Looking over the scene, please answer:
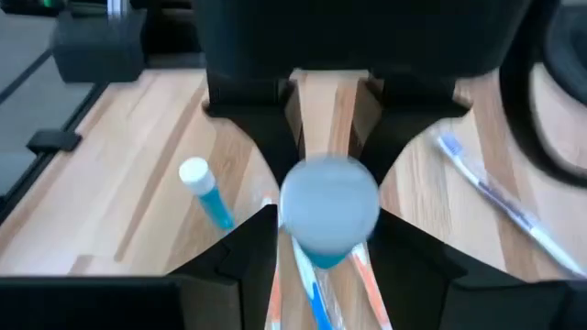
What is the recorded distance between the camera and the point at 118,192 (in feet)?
1.058

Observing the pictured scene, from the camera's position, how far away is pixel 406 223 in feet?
0.286

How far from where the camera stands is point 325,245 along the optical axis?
7.4 cm

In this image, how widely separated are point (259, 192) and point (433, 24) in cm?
28.7

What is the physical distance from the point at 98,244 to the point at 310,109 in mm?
275

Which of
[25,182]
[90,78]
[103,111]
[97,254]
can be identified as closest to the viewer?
[90,78]

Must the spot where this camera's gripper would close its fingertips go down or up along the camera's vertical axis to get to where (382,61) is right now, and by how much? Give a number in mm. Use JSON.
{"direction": "up", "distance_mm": 34}

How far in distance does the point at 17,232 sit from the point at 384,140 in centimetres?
37.4

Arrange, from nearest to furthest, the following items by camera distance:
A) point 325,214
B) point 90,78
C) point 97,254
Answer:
point 325,214 < point 90,78 < point 97,254

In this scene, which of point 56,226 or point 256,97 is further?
point 56,226

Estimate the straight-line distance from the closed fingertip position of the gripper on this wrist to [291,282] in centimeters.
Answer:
17.8

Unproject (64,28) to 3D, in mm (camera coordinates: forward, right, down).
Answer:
(92, -71, -43)

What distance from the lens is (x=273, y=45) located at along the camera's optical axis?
43mm

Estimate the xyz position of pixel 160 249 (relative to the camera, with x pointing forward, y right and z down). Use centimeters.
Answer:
(28.5, -12.8, 8.1)

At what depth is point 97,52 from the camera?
0.296ft

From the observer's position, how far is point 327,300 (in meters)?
0.255

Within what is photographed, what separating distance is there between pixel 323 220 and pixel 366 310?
0.702 ft

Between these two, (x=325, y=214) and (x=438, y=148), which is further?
(x=438, y=148)

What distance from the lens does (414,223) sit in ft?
0.962

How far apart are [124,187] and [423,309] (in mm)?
337

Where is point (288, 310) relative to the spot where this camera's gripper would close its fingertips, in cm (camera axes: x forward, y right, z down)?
(14.4, -1.5, 10.4)

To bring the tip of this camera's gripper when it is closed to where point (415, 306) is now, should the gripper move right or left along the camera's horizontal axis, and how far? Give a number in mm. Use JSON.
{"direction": "right", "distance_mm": 18}

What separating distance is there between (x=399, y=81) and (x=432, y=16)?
0.201 feet

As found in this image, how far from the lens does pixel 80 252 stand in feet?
0.937

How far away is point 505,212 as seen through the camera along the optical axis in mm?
296

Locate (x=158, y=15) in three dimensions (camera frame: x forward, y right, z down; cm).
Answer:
(10.0, -4.6, -5.1)

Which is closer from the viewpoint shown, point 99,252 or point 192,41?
point 192,41
